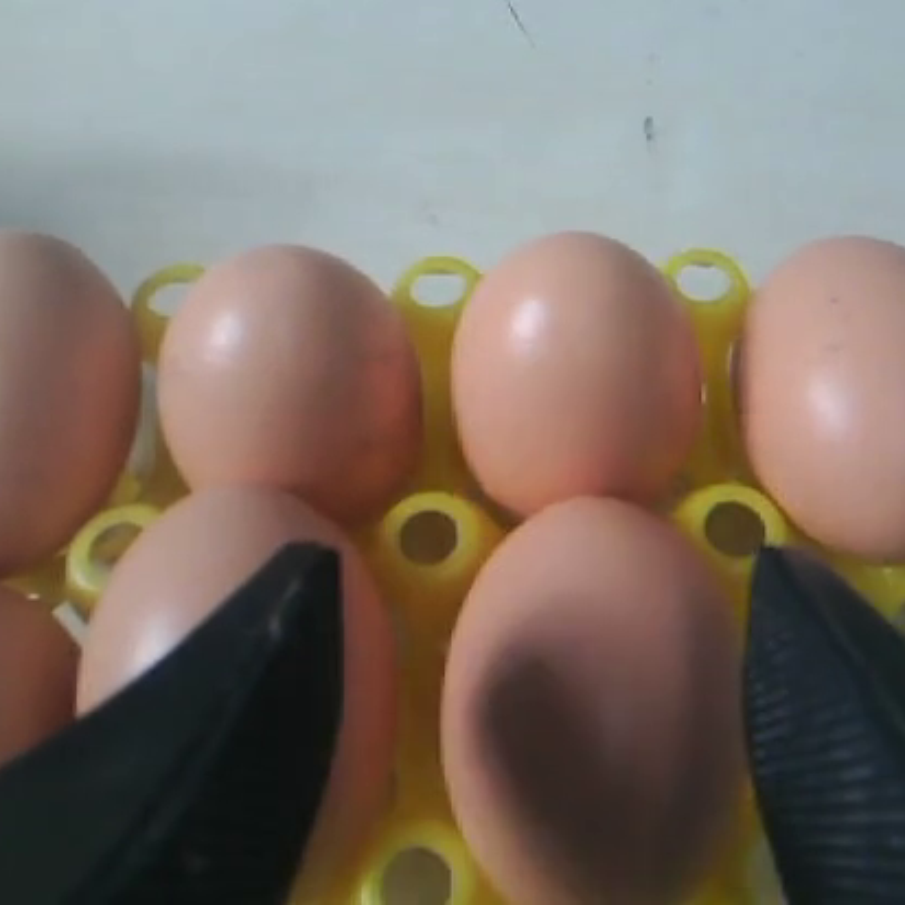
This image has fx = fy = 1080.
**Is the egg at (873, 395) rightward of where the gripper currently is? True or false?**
True

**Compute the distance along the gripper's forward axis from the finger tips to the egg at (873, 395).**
0.041 meters

